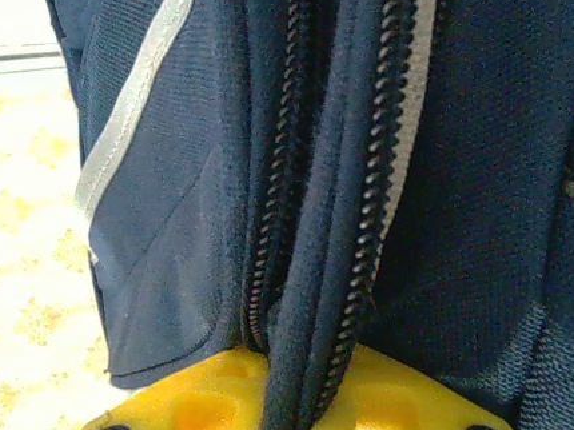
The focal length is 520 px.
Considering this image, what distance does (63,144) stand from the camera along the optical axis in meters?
0.69

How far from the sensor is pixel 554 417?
7.0 cm

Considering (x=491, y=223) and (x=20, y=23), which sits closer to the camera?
(x=491, y=223)

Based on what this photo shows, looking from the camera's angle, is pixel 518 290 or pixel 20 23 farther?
pixel 20 23

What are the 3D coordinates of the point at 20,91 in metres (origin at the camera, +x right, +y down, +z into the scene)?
(-0.352, -0.163, 0.681)

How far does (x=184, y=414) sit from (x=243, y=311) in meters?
0.02

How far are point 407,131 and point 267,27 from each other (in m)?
0.03

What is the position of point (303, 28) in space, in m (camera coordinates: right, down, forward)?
(0.002, -0.026, 0.071)

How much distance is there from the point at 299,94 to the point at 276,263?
0.03 m

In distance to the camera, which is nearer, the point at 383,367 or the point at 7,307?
the point at 383,367

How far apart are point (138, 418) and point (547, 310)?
0.177 feet

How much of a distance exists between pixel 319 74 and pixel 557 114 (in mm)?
32

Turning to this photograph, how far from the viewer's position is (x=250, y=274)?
77 millimetres

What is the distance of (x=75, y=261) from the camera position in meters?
0.68

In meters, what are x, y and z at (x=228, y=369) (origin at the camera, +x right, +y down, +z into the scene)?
(-0.009, 0.023, 0.081)

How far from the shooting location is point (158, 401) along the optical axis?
0.07 meters

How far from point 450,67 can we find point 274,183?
2.9cm

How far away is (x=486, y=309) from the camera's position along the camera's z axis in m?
0.07

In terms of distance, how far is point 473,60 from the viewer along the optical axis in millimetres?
67

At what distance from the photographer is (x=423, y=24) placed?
0.179ft

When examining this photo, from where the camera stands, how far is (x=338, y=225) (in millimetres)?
58
